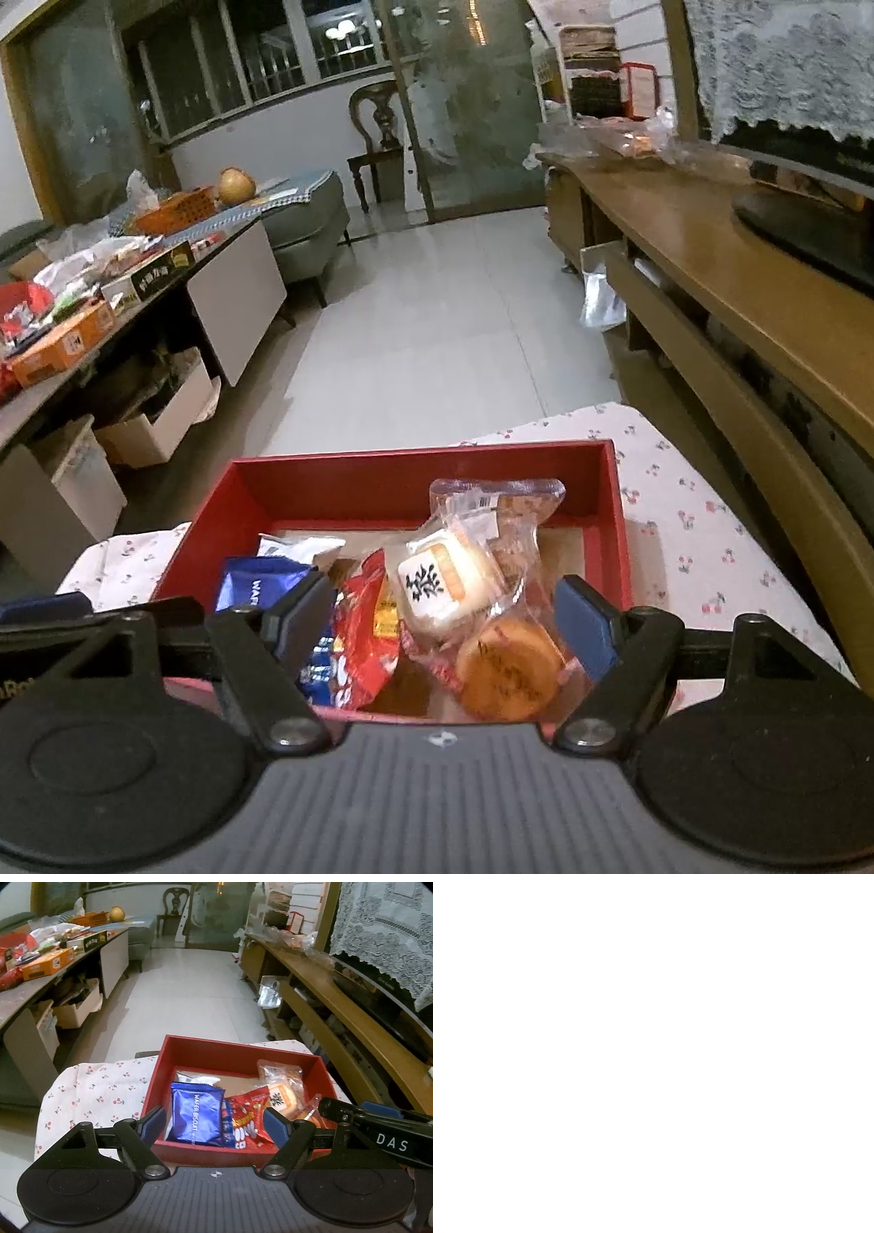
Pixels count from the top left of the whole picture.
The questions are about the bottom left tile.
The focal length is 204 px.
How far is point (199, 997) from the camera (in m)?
1.206
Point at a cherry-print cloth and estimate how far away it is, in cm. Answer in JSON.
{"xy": [89, 1093], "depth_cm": 29.2}
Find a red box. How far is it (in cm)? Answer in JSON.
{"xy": [238, 1055], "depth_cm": 34.9}
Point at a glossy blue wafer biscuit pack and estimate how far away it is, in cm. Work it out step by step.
Location: (196, 1117)
Opposite edges: (172, 1112), (221, 1116)
Apparent span = √((221 - 172)² + (1116 - 1112)²) = 49 px
True span ≈ 6.5 cm
Depth = focal length × true span / apparent span = 204 × 6.5 / 49 = 27.1 cm
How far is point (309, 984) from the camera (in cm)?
54.7
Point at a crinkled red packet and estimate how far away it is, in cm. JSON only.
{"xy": [246, 1119], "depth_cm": 26.6}
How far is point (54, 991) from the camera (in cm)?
54.3
